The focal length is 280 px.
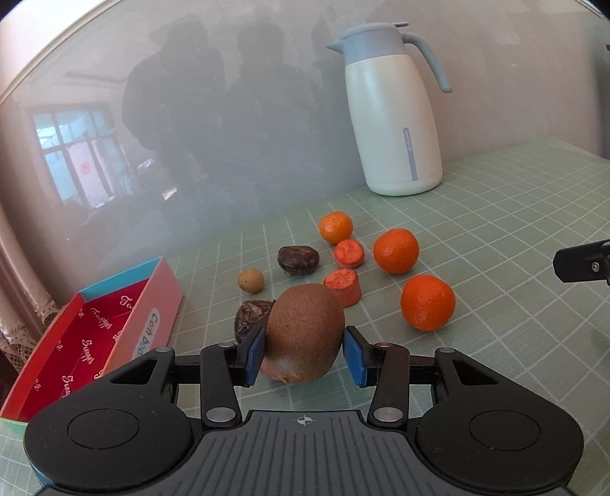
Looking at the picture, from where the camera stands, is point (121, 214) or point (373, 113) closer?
point (373, 113)

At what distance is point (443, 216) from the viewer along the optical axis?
328mm

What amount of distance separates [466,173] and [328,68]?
302mm

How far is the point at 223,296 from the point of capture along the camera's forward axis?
32.0cm

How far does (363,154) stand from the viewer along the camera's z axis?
414 mm

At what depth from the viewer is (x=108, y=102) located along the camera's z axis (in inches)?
14.63

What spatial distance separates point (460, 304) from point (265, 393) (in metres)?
0.168

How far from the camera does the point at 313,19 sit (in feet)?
1.203

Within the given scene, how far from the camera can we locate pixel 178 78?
384mm

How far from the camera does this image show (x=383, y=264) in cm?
25.2

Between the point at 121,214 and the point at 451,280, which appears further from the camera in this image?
the point at 121,214

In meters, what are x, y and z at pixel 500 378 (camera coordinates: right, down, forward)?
(0.060, 0.035, 0.067)

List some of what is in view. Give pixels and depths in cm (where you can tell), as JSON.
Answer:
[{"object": "dark wrinkled fruit", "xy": [250, 319]}, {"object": "small tan round fruit", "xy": [251, 281], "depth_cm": 29.6}, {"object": "kiwi", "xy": [305, 332], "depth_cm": 13.3}, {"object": "smallest mandarin", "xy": [336, 227], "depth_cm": 32.8}, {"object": "green checked tablecloth", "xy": [496, 236], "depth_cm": 26.0}]

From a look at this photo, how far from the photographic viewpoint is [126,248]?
50.2 cm

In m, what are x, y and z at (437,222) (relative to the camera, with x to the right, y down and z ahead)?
(0.162, -0.050, 0.320)

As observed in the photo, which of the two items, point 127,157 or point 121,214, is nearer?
point 127,157

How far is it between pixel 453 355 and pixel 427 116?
0.390 metres

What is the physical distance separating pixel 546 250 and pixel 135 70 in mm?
660
